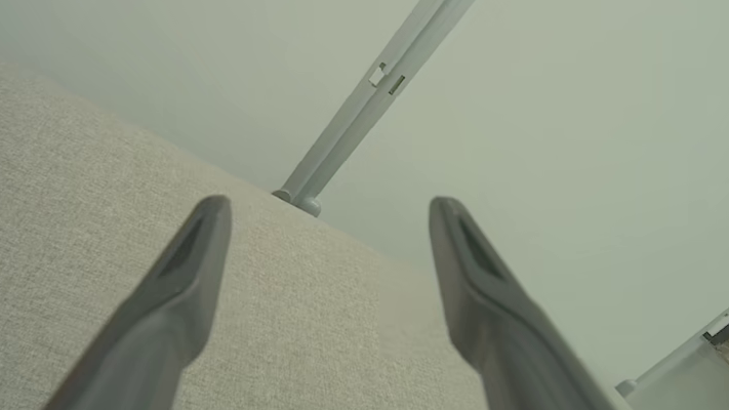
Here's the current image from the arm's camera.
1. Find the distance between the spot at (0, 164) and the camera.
About 28.3cm from the camera.
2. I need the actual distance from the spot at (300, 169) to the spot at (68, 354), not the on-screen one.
Around 60.3cm, point to point.
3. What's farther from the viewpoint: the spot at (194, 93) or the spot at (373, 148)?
That's the spot at (373, 148).
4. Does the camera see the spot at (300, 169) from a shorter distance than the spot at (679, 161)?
yes
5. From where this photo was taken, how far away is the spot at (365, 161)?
Somewhere near 83.7cm.
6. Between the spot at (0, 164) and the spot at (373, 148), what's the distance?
59.8cm
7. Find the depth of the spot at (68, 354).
About 22.7cm from the camera.
